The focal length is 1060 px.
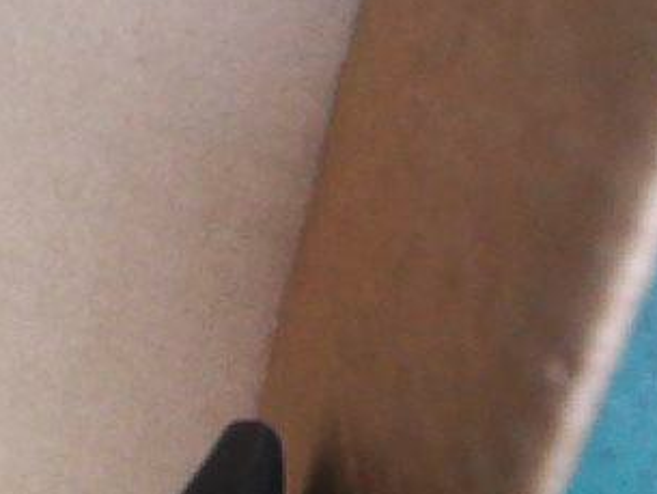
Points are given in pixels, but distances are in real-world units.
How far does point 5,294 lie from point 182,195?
0.037m

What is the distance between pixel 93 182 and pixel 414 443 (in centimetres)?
10.0

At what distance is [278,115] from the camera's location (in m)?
0.168

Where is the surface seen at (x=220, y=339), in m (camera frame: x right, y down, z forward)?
(-0.018, 0.016, 0.181)

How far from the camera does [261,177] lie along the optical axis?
0.564ft

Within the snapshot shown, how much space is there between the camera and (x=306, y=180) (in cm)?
17.0

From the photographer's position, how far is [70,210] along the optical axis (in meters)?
0.178

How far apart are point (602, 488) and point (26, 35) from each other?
12.1 centimetres

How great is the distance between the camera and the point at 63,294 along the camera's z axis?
182 millimetres

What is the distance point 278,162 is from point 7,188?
0.153 feet

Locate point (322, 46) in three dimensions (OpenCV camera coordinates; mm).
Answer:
(-1, -31, 164)

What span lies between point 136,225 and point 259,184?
2.2 centimetres

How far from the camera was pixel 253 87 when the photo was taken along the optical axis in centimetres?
16.8

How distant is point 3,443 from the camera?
192 millimetres

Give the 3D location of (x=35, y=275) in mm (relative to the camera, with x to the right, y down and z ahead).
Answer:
(-50, 5, 182)

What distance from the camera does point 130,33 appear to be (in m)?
0.169

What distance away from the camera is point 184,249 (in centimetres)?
17.7

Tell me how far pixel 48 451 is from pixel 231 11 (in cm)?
8.5
